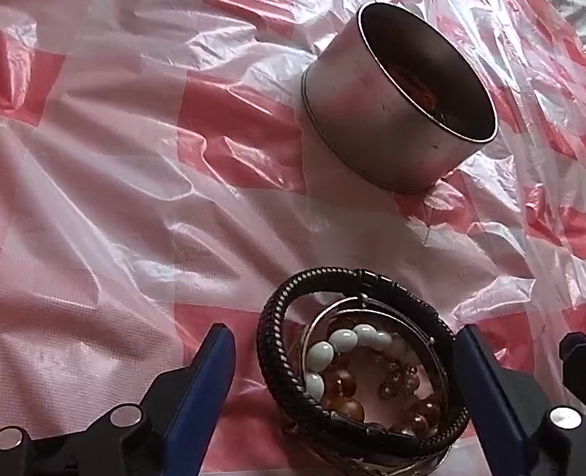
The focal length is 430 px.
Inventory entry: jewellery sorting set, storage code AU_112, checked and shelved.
Point 1,109 — depth? Round it. Answer: 13 cm.
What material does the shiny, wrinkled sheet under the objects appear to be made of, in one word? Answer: Plastic
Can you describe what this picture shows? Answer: A black gripper is positioned around a round container holding beads and bracelets, with an open metal tin standing nearby on a red and white plastic covering.
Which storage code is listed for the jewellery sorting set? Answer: The storage code listed is AU_112.
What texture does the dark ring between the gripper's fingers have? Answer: It has a ribbed, coiled texture, like a wound cord.
